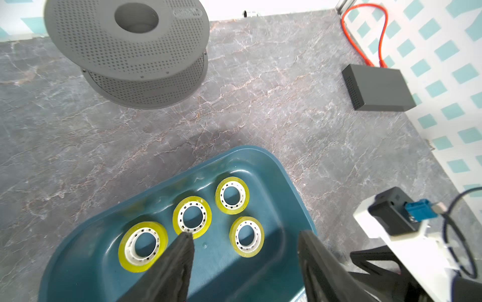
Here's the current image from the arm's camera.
> What lateral offset do the fingertips have to make up to be aligned with the tape roll at <136, 263>? No need to be exact. Reply in plain English.
The left/right displacement of the tape roll at <136, 263> relative to the tool tip is 120 mm left.
> I'm trying to aim at the grey spool at <136, 44> — tell me the sideways and up/down shift. No need to be exact. Reply in plain English.
The lateral and vertical move bringing the gripper in line with the grey spool at <136, 44> is 139 mm left and 99 mm up.
> does the gripper's pointing line pass within 50 mm of the yellow roll at <231, 181>
Yes or no?
No
> In the gripper's frame of reference, is the tape roll at <136, 263> up or down from the jaws' axis, and how much? No need to be exact. Reply in plain English.
The vertical component of the tape roll at <136, 263>'s offset from the gripper axis, in the wrist image, is 107 mm down.
> How far should I advance the hand so its fingertips are level with the grey spool at <136, 44>? No need to be exact. Reply in plain English.
Moving straight along its axis, the tool tip reaches the level of the grey spool at <136, 44> after 189 mm.
